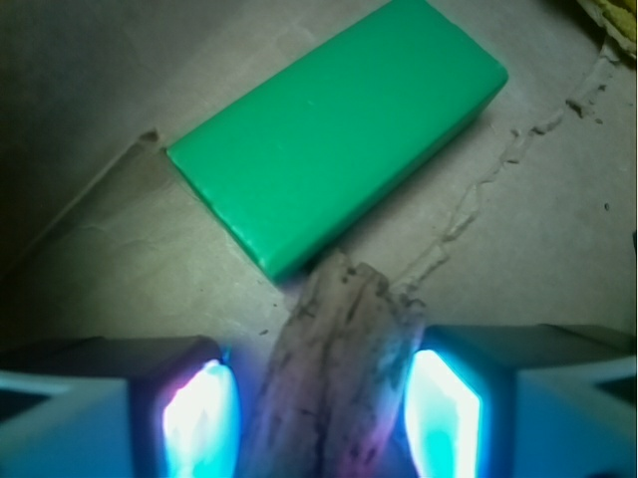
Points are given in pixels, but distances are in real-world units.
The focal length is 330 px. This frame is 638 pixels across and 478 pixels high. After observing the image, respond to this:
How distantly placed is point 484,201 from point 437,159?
0.01 meters

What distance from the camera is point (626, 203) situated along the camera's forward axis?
0.221ft

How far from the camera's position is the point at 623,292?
0.208 feet

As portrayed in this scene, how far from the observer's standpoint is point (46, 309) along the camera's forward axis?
6.6 cm

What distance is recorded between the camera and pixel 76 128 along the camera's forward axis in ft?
0.23

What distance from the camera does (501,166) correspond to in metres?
0.07

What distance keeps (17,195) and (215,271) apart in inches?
1.89

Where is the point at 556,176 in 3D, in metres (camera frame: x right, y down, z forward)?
(0.057, -0.015, 0.070)

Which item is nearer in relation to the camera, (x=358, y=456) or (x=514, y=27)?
(x=358, y=456)

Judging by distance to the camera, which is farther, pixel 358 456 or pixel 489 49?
pixel 489 49

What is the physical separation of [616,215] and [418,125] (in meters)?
0.05

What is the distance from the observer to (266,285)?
6.5 cm

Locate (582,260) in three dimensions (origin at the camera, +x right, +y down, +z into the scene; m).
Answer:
(0.059, 0.004, 0.065)

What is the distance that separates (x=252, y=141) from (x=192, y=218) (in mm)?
24

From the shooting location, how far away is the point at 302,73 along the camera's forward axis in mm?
58

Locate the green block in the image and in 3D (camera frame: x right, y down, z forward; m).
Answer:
[338,128], at (0.006, -0.019, 0.055)

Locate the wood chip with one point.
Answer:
(333,367)

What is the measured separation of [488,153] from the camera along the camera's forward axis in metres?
0.07
